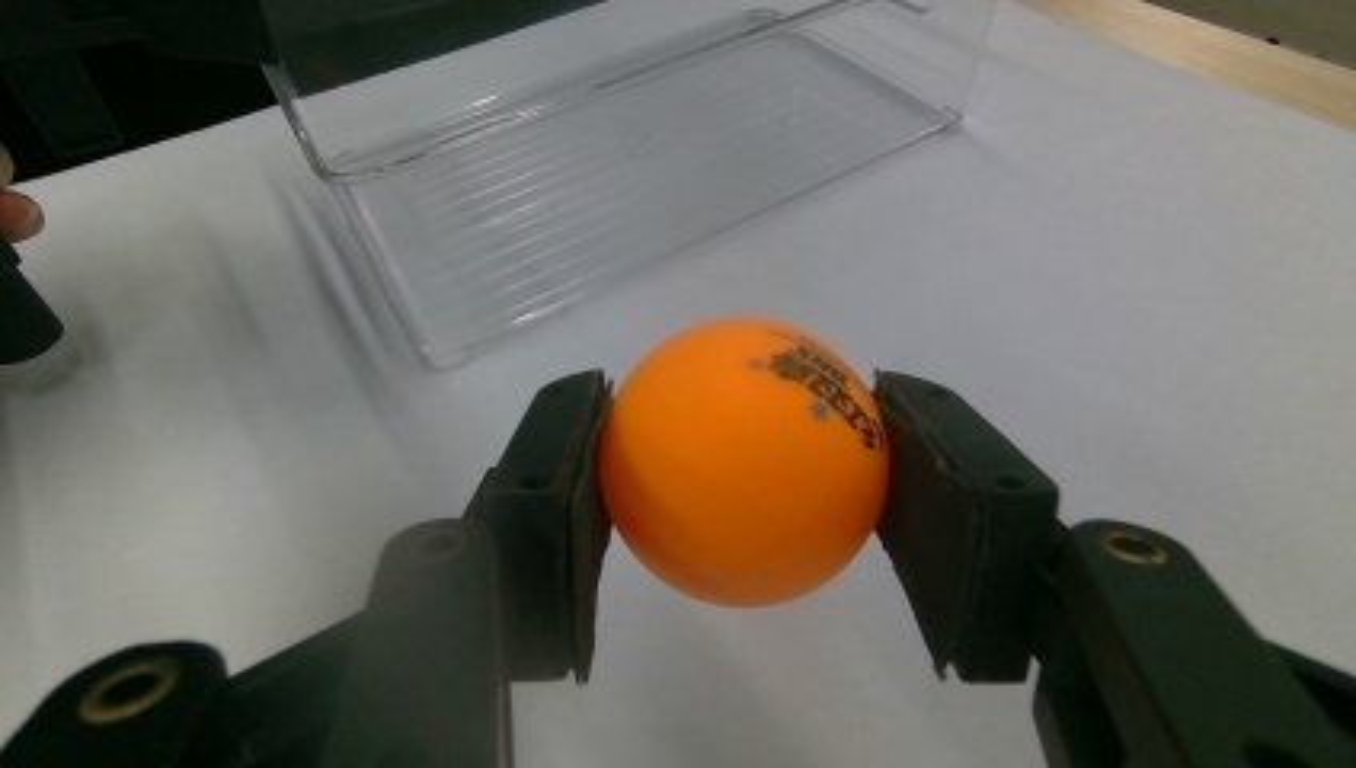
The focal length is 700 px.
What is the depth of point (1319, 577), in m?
0.17
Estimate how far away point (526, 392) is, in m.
0.23
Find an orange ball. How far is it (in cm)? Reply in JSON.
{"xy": [740, 449], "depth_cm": 7.7}
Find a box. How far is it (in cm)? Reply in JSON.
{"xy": [545, 136], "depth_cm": 32.4}
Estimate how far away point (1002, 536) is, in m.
0.07
